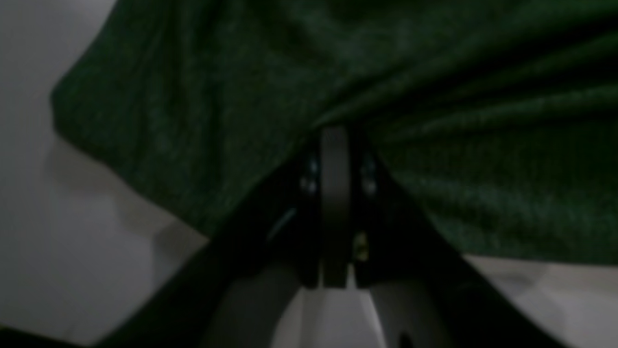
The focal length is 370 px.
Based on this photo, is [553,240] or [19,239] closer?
[553,240]

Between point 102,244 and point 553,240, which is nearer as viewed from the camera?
point 553,240

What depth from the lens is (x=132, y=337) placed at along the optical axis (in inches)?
2.21

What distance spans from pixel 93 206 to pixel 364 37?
0.11 metres

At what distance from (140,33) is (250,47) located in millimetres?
40

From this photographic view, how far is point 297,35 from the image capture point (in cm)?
12.1

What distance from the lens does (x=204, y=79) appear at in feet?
0.41

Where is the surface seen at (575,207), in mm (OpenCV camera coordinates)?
(75, 9, 100)

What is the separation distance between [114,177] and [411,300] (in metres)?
0.11

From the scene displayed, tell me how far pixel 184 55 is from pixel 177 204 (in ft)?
0.16

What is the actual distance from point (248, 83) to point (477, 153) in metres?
0.07

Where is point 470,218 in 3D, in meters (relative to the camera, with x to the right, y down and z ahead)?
(0.047, 0.013, 0.106)

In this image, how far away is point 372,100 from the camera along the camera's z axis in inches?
4.47

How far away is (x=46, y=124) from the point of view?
0.451 feet

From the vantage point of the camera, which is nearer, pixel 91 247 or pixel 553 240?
pixel 553 240

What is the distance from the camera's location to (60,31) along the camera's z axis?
135mm

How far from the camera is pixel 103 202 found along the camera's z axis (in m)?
0.13

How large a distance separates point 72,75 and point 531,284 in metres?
0.16

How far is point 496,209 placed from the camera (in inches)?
4.10

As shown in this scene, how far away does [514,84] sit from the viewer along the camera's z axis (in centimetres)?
10.6

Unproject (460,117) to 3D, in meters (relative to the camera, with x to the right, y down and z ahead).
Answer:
(0.045, -0.016, 0.107)
